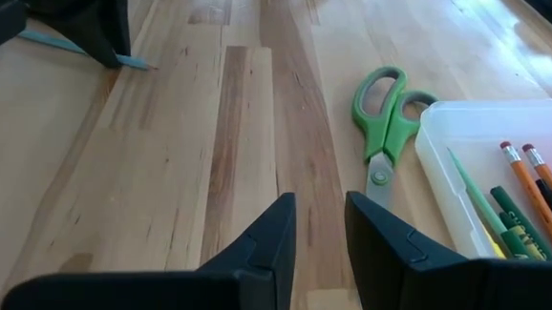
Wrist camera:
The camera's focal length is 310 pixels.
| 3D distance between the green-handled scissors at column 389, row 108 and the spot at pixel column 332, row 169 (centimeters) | 7.3 |
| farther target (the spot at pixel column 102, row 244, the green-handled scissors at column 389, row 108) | green-handled scissors at column 389, row 108 |
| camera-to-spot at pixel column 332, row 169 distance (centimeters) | 21.8 |
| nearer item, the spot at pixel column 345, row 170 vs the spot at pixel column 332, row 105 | spot at pixel column 345, row 170 |
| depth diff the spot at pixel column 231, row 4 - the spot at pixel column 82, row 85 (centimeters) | 10.3 |
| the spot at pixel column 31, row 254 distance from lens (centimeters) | 17.3 |
